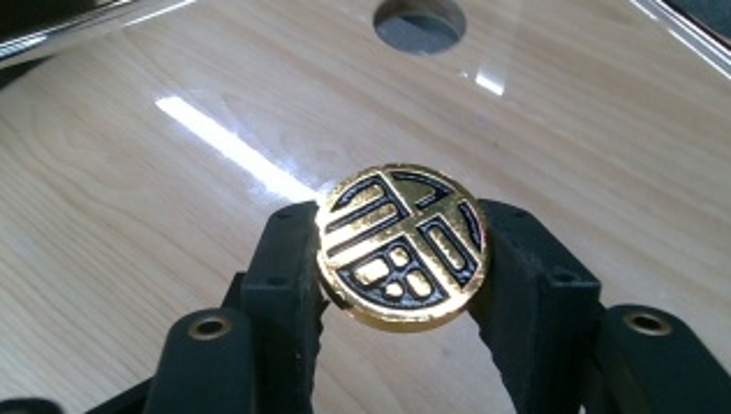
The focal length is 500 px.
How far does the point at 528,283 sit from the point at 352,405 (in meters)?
0.121

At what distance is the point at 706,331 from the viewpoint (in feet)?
0.633

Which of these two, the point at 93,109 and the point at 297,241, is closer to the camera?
the point at 297,241

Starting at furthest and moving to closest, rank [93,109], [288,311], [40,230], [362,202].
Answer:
[93,109] → [40,230] → [362,202] → [288,311]

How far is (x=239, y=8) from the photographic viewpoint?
27.5cm

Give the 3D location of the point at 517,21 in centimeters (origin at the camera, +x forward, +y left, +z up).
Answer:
(27.2, -8.2, 10.0)

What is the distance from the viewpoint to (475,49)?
10.29 inches

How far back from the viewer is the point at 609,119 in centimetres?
24.0

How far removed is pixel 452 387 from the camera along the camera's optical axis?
0.181 meters

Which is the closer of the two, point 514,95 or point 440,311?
point 440,311

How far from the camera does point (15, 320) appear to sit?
0.190 metres

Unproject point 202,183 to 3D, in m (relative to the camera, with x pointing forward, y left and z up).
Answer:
(0.220, 0.072, 0.010)

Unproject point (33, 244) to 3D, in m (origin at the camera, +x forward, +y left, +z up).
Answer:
(0.205, 0.138, -0.015)

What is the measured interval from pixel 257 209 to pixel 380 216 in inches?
5.10

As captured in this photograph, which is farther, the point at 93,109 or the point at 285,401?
the point at 93,109

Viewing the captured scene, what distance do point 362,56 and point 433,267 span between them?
0.192 meters

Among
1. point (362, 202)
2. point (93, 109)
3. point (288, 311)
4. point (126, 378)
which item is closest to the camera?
point (288, 311)

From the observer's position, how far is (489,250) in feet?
0.293

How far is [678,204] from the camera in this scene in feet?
0.717

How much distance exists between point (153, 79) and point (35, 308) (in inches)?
4.74

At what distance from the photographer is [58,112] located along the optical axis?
239mm

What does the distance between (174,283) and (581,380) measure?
16.4cm
